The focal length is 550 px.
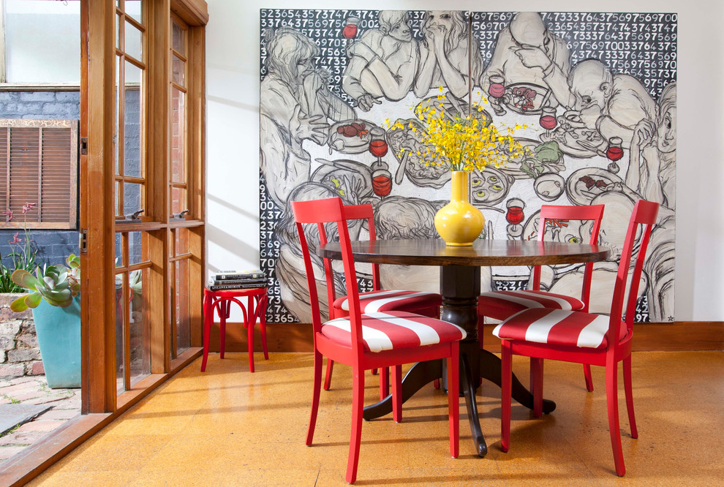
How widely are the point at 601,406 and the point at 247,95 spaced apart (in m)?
2.95

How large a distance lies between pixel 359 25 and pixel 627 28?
1864mm

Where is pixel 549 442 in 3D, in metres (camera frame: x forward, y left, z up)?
(2.31, -0.79, -0.84)

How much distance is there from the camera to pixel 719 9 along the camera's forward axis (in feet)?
12.5

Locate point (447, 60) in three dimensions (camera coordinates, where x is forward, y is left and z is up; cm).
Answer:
(381, -59, 127)

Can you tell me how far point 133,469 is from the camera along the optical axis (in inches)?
81.6

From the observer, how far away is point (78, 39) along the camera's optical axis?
260 centimetres

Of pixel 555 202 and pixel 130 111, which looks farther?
pixel 555 202

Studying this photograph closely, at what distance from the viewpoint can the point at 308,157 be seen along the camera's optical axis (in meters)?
3.84

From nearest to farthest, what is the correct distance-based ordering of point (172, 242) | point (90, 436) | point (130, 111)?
point (90, 436) → point (130, 111) → point (172, 242)

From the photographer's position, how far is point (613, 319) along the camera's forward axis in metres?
2.02

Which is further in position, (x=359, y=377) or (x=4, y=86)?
(x=4, y=86)

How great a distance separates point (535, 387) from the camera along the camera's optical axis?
8.57 ft

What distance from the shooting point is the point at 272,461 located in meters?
2.13

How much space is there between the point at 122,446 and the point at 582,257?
1.99 meters

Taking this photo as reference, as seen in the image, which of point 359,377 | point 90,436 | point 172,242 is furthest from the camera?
point 172,242

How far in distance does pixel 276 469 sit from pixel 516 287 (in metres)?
2.35

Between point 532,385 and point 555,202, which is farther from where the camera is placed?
point 555,202

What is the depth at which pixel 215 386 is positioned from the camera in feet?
10.2

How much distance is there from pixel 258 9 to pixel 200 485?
3.14 meters

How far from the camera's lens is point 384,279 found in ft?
12.8

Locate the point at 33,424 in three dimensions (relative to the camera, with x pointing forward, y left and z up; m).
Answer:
(2.56, 1.54, -0.85)

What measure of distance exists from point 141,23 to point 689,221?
12.4 feet
